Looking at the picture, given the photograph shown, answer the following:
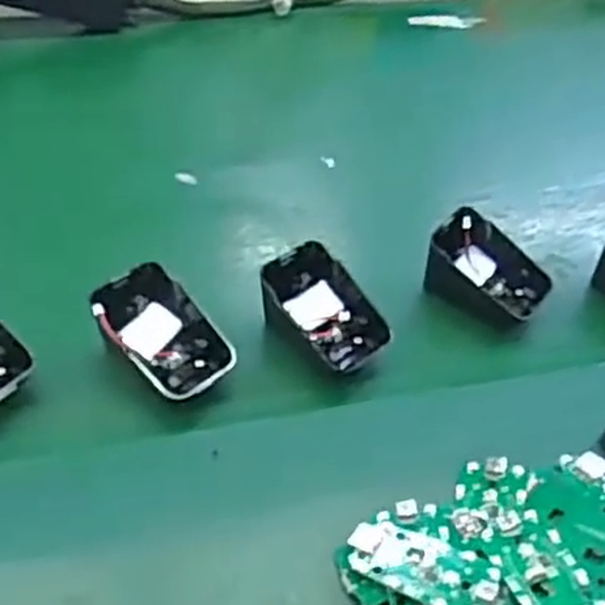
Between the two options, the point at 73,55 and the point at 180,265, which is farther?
the point at 180,265

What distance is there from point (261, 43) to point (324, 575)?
1.669 ft

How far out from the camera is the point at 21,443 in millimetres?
426

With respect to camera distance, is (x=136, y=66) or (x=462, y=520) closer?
(x=462, y=520)

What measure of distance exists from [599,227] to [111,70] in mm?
395

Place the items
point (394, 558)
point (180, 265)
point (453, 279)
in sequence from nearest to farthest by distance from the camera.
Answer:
1. point (394, 558)
2. point (453, 279)
3. point (180, 265)

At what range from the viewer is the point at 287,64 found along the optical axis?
0.788 m

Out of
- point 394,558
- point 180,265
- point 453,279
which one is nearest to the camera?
point 394,558

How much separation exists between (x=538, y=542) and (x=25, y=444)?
0.239 metres

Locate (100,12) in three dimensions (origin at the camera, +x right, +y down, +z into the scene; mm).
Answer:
(-144, -207, 660)

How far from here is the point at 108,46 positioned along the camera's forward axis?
27.92 inches

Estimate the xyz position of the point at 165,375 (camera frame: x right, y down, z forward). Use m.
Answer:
(-0.066, 0.035, 0.435)

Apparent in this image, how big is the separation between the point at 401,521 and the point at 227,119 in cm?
48.4

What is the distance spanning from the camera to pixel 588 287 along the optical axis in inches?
20.63

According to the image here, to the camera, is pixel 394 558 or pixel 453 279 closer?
pixel 394 558

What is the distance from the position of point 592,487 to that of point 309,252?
0.184m

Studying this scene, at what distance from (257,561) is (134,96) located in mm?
464

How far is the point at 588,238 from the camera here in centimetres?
55.3

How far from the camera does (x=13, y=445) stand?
0.425 meters

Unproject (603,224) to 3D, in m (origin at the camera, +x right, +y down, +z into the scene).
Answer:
(0.192, -0.050, 0.563)

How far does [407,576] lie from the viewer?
0.360 m

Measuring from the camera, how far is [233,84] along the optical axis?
30.25 inches

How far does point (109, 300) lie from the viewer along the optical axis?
17.20 inches
